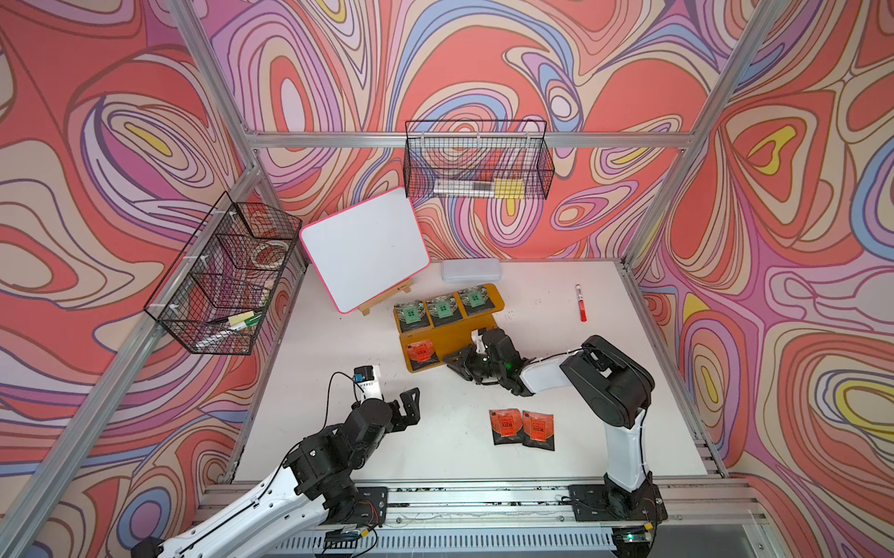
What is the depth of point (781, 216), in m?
0.69
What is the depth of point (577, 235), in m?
1.18
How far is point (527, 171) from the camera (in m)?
1.01
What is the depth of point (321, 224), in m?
0.90
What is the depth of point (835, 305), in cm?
59.2
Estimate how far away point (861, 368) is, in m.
0.54
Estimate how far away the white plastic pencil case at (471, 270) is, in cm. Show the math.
Endpoints: (441, 270), (501, 270)
Real size ≈ 21.1 cm
Apparent size = 501 - 441 = 60 px
Focal length ≈ 340 px
Distance from the camera = focal length · real size / apparent size = 340 · 21.1 / 60 = 119.6 cm
